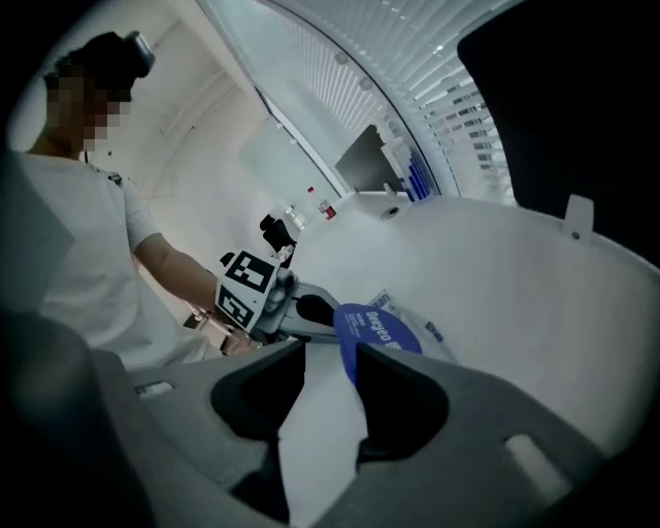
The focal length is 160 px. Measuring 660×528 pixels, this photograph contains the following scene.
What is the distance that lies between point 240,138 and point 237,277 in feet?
8.88

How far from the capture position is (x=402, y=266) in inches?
10.52

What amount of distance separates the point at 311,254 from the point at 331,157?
2.778ft

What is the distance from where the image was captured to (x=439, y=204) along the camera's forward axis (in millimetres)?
319

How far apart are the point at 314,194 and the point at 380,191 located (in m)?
0.32

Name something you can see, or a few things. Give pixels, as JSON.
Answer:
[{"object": "lid", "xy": [376, 333]}]

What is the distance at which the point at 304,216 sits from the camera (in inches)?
92.08

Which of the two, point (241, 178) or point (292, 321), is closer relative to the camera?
point (292, 321)

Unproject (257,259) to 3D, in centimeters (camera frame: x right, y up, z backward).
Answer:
(-10.0, 0.5, -19.8)

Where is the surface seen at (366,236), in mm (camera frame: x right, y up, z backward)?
(103, 78, -448)

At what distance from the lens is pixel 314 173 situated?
2014 millimetres

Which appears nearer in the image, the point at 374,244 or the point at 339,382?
the point at 339,382

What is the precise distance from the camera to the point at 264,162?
6.312 feet

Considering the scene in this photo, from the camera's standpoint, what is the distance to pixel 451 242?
22.5cm

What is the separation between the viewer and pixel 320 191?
2.14 m

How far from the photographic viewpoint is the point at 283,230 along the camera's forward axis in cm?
231.2

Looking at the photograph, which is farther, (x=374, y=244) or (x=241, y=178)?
(x=241, y=178)

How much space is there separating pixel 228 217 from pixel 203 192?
24.10 inches
